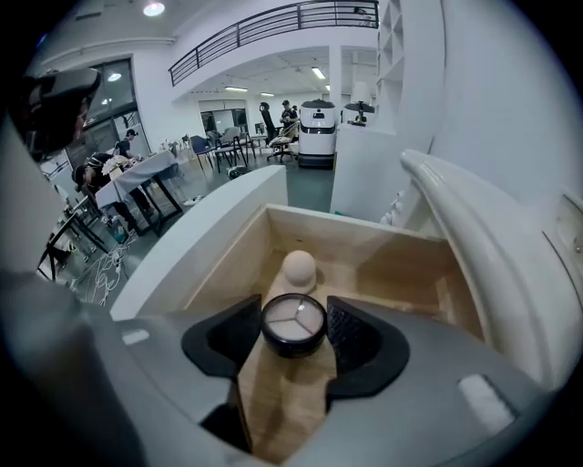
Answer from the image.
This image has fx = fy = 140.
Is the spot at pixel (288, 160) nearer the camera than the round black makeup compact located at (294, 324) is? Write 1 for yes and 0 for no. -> 0
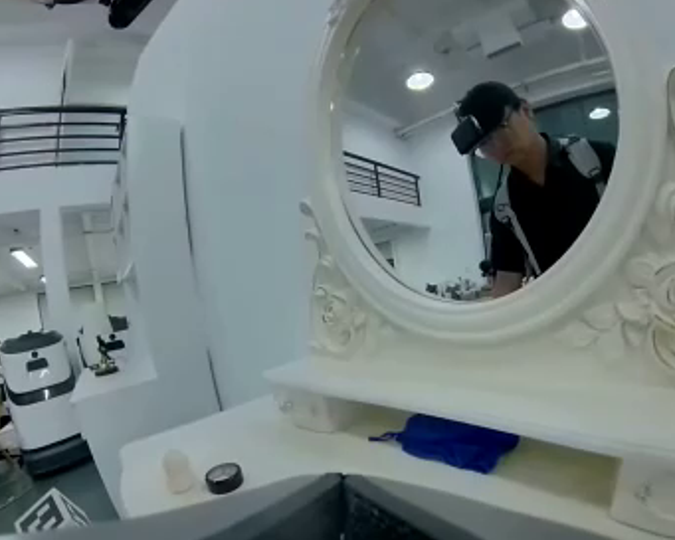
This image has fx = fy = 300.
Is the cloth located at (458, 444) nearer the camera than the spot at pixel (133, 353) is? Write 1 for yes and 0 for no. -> 1
